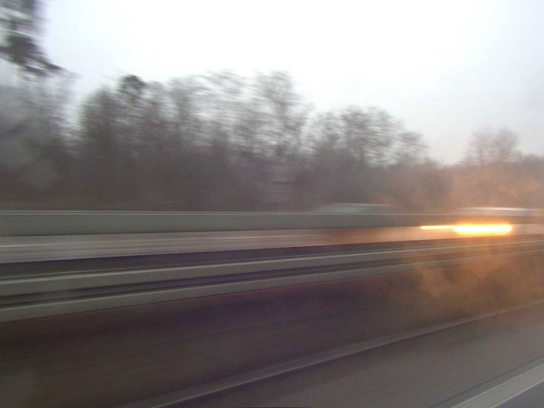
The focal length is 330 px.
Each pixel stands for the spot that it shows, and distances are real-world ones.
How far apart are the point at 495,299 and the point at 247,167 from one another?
28000 mm

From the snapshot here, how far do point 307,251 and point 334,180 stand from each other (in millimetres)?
35274

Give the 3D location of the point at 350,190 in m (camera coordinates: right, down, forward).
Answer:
(9.45, -1.54, 40.42)

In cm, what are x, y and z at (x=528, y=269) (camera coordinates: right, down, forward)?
(464, 114, 598)

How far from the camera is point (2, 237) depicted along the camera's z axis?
2751 millimetres

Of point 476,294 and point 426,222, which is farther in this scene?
point 426,222

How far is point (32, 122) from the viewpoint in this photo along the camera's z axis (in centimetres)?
3926

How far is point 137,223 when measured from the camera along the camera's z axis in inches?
126

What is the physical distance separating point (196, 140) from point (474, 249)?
89.6 ft

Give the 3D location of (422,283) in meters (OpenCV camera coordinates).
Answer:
(2.54, 1.28, 5.62)

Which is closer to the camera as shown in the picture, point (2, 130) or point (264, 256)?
point (264, 256)

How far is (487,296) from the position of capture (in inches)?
185

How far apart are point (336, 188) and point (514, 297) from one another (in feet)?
112

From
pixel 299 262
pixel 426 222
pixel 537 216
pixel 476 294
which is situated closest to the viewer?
pixel 299 262

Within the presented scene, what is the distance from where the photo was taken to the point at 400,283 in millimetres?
5147

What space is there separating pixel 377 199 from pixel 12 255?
42.7 meters

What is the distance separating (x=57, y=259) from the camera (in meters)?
3.44

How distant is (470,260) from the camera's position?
5822 mm

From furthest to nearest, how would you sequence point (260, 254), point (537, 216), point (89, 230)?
point (537, 216)
point (260, 254)
point (89, 230)

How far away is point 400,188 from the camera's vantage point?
44.8 metres

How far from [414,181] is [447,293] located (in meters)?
42.7

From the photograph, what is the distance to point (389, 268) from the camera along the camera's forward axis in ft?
15.4

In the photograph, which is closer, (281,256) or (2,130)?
(281,256)
